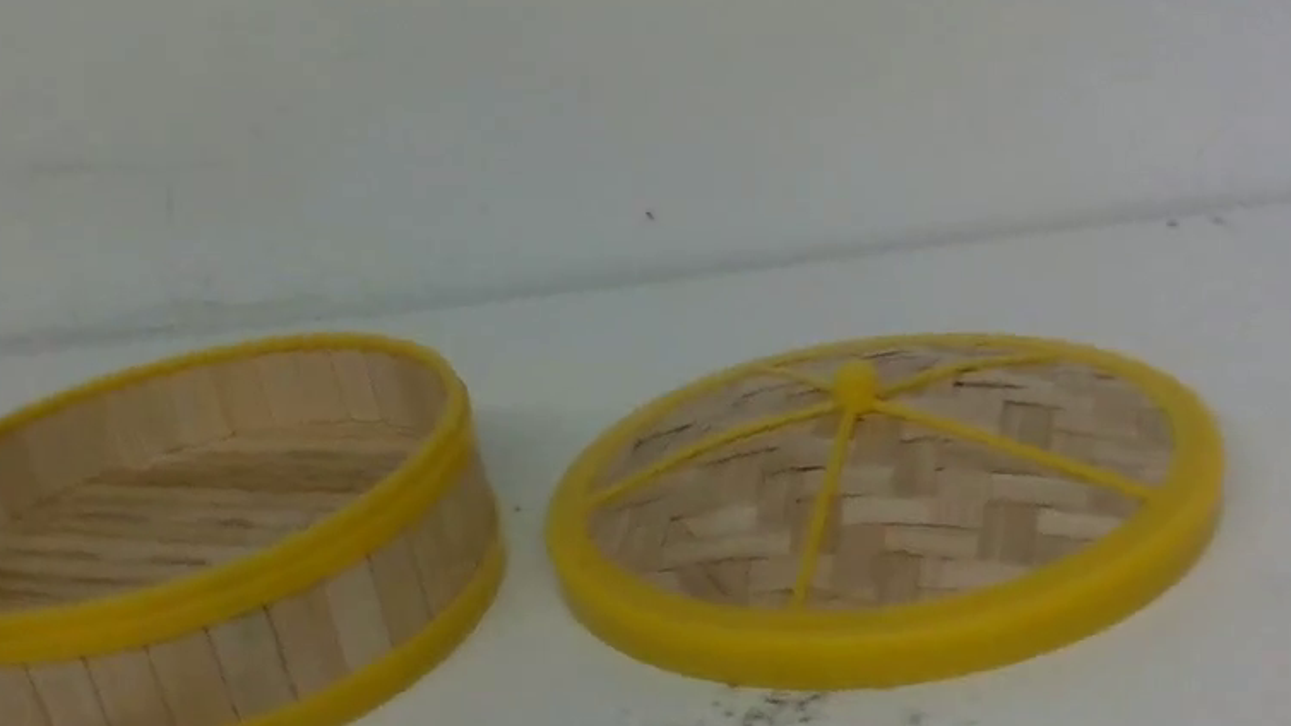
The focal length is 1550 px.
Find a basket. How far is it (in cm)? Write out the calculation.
Pixel: (886, 509)
Endpoints: (550, 548), (1221, 474)
Span in pixels = sqrt((1221 - 550)^2 + (548 - 474)^2) = 675 px
True span ≈ 21.1 cm
Distance from the camera = focal length * true span / span in pixels = 1550 * 21.1 / 675 = 48.5 cm
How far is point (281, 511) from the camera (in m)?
0.577
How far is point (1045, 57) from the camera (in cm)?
69.5
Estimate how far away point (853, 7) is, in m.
0.708
